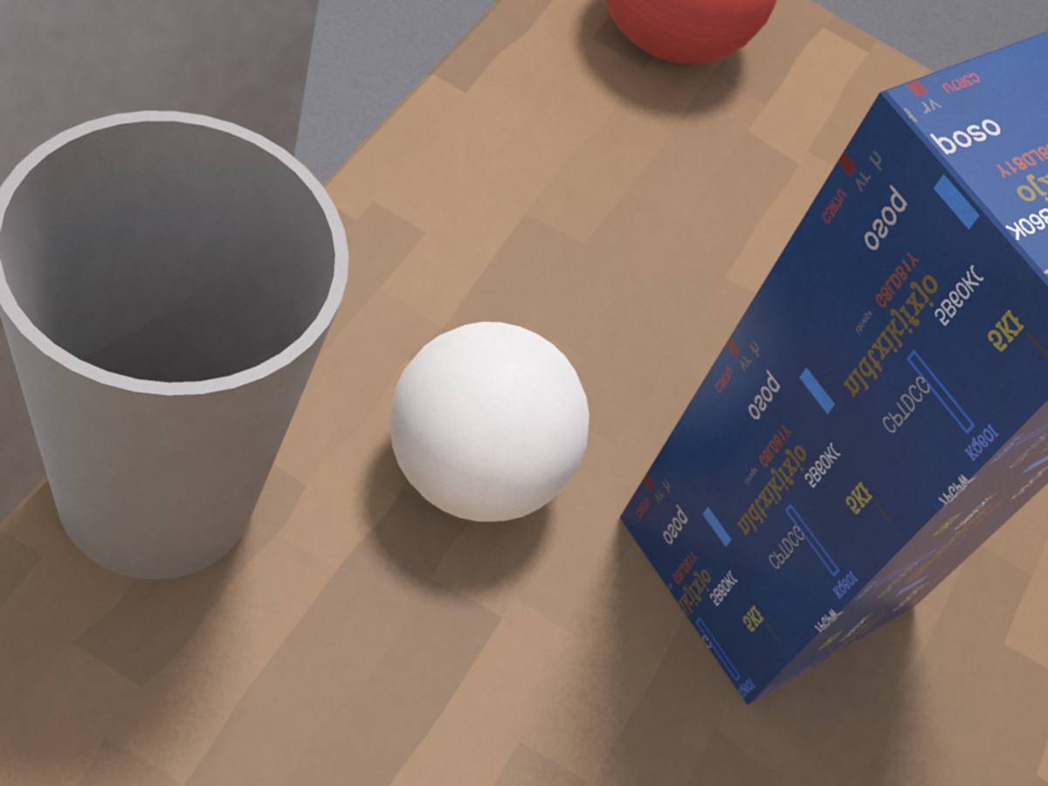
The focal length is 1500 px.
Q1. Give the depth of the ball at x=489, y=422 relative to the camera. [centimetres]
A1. 40.0

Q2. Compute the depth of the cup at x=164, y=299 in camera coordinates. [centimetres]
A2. 39.7

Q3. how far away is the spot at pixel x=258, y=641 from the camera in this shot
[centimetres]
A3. 40.8

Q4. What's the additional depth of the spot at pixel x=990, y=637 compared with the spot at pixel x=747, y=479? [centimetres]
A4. 7.3

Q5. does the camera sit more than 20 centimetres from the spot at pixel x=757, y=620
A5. yes

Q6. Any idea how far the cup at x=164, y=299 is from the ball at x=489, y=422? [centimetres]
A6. 9.2

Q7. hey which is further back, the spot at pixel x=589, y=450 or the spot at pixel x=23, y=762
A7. spot at pixel x=589, y=450

